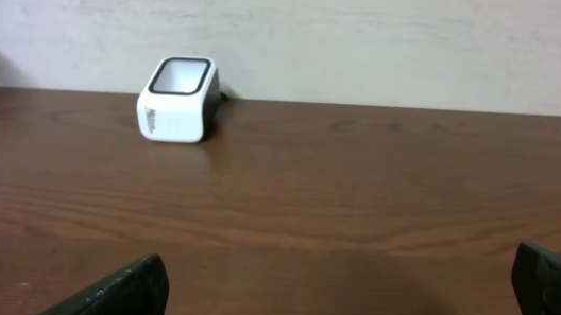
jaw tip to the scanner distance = 41.7 centimetres
